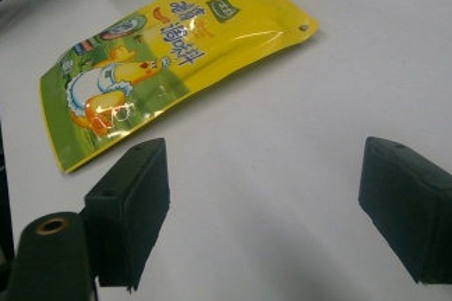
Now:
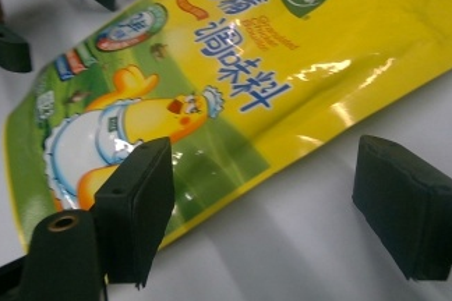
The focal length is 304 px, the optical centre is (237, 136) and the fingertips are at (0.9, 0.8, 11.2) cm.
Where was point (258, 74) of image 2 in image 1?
[191, 49]
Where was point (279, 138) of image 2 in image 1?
[197, 79]
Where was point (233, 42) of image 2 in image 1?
[182, 34]
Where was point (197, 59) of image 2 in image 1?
[160, 43]
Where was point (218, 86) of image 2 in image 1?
[169, 56]
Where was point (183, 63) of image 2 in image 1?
[151, 45]
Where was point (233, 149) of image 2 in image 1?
[172, 84]
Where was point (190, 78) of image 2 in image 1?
[154, 53]
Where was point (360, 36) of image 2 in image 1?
[248, 31]
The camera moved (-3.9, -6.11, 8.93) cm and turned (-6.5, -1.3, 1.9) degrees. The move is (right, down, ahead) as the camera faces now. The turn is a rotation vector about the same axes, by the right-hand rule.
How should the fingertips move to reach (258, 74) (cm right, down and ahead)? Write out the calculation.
Same point in image 1: (191, 49)
Lens distortion: small
Without the rotation = (191, 49) rotated by (6.5, 1.3, -1.9) degrees = (193, 12)
Parallax in x = 193 - 258 = -65 px
Pixels from centre = 193 - 237 = -44 px
Depth = (focal length · move right - pixels from centre · move ahead) / parallax = (304 · (-3.9) - (-44) · 8.93) / (-65) = (-1185.6 - (-392.92)) / (-65) = -792.68 / (-65) = 12.2 cm
Right of the camera = (x - centre x) · depth / focal length = (258 - 237) · 12.2 / 304 = 0.8 cm
Down from the camera = (y - centre y) · depth / focal length = (74 - 136) · 12.2 / 304 = -2.5 cm
Offset = (right, down, depth) - fingertips = (0.8, -2.5, 12.2) - (0.9, 0.8, 11.2) = (-0.1, -3.3, 1.0) cm
Would closing now pinch that exact spot? no
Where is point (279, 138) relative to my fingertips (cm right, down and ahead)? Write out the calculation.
Same point in image 1: (197, 79)
Lens distortion: small
Without the rotation = (197, 79) rotated by (6.5, 1.3, -1.9) degrees = (200, 44)
Parallax in y = 44 - 138 = -94 px
Pixels from centre = 44 - 136 = -92 px
Depth = (focal length · move down - pixels from centre · move ahead) / parallax = (304 · (-6.11) - (-92) · 8.93) / (-94) = (-1857.44 - (-821.56)) / (-94) = -1035.88 / (-94) = 11.0 cm
Right of the camera = (x - centre x) · depth / focal length = (279 - 237) · 11.0 / 304 = 1.5 cm
Down from the camera = (y - centre y) · depth / focal length = (138 - 136) · 11.0 / 304 = 0.1 cm
Offset = (right, down, depth) - fingertips = (1.5, 0.1, 11.0) - (0.9, 0.8, 11.2) = (0.6, -0.7, -0.2) cm
Would closing now pinch that exact spot? yes
